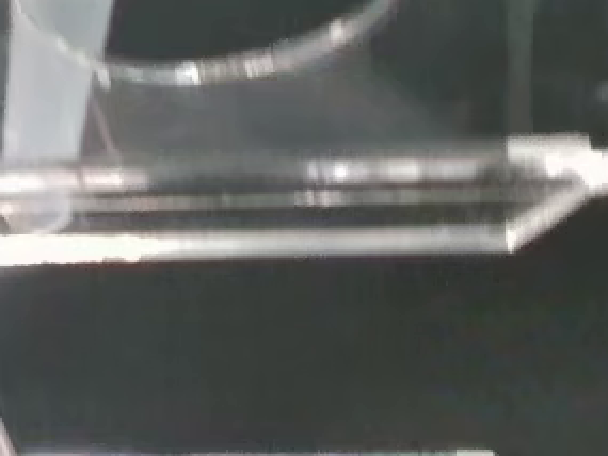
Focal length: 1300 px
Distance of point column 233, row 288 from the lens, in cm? Maybe 35.5 cm.
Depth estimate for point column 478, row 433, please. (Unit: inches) 12.5 in, roughly.
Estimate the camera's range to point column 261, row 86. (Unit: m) It's roughly 0.140 m from the lens.
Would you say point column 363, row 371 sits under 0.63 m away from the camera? yes
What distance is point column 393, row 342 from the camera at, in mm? About 339 mm from the camera.
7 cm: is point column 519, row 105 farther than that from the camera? yes
